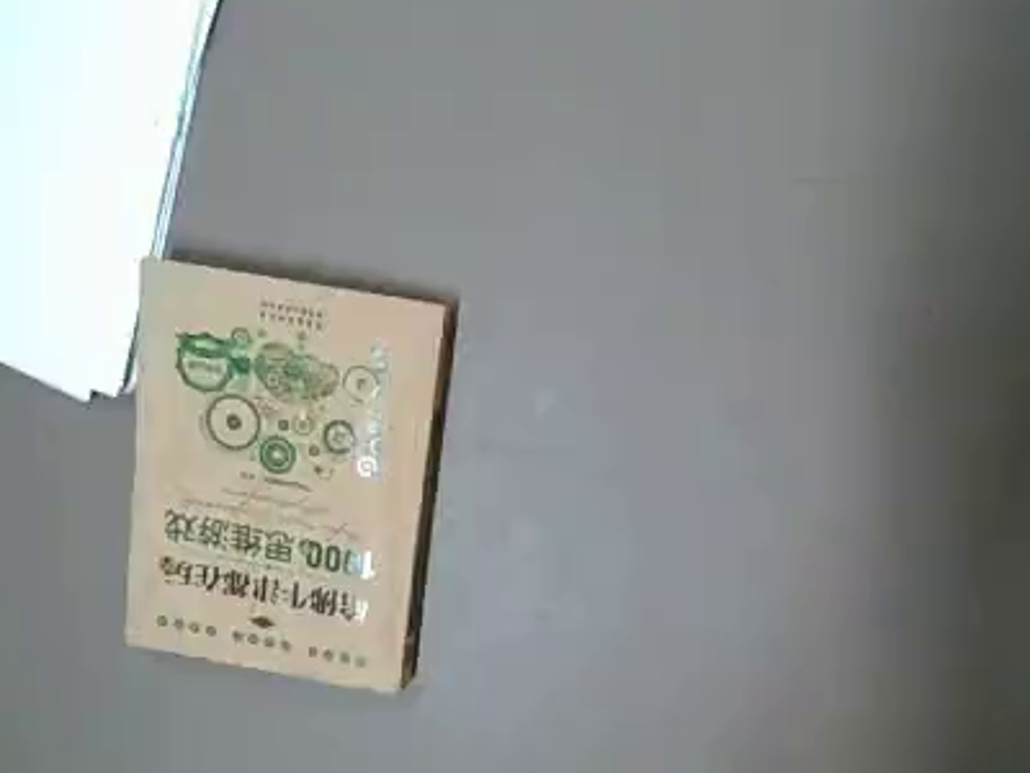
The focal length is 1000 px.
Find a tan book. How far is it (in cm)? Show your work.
Pixel: (289, 398)
Edges: (257, 669), (298, 285)
Size in pixels = √((298 − 257)² + (669 − 285)²) = 386 px
True size ≈ 22.8 cm
Distance = focal length × true size / size in pixels = 1000 × 22.8 / 386 = 59.1 cm
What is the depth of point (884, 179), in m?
0.532
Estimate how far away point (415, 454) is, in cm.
56.2
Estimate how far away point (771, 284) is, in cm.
54.7
